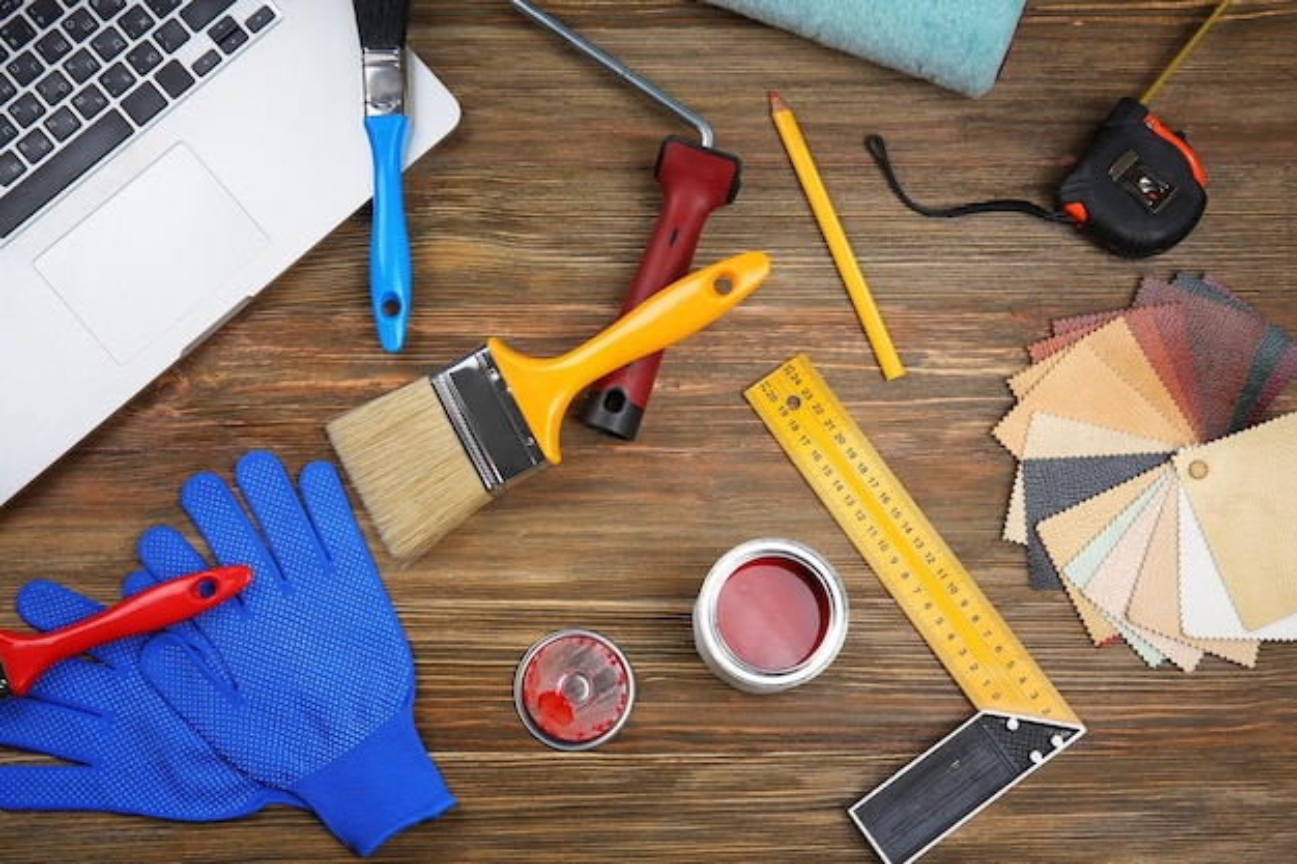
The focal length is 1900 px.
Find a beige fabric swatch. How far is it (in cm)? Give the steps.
Pixel: (1086, 402)
Edges: (1018, 402), (1192, 436)
Apparent size = sqrt((1192 - 1018)^2 + (436 - 402)^2) = 177 px
Physical size: about 9.6 cm
Depth = focal length * physical size / apparent size = 1900 * 9.6 / 177 = 103.1 cm
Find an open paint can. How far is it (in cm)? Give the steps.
Pixel: (769, 616)
Edges: (707, 666), (829, 566)
Apparent size = sqrt((829 - 707)^2 + (666 - 566)^2) = 158 px
Physical size: about 8.1 cm
Depth = focal length * physical size / apparent size = 1900 * 8.1 / 158 = 97.4 cm
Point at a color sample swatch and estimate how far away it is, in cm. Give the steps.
Pixel: (1163, 473)
Edges: (1142, 282), (1188, 668)
Apparent size = sqrt((1188 - 1142)^2 + (668 - 282)^2) = 389 px
Physical size: about 20.9 cm
Depth = focal length * physical size / apparent size = 1900 * 20.9 / 389 = 102.1 cm
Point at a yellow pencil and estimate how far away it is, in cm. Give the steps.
Pixel: (836, 239)
Edges: (771, 92), (896, 376)
Apparent size = sqrt((896 - 771)^2 + (376 - 92)^2) = 310 px
Physical size: about 16.9 cm
Depth = focal length * physical size / apparent size = 1900 * 16.9 / 310 = 103.6 cm
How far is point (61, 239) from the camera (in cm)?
98.5
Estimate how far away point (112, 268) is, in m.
0.990
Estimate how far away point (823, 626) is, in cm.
97.6
